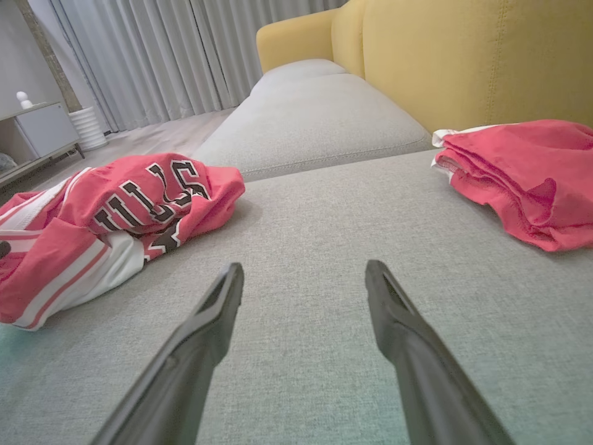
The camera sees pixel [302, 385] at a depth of 15.4 cm.
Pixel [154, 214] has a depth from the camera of 27.3 cm.
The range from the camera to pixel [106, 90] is 348.0 cm.
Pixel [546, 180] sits 20.5 cm from the camera.
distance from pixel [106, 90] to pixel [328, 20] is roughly 259.8 cm
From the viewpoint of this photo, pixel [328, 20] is 240.3 cm away.
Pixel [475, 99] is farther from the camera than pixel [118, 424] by 48.5 cm.
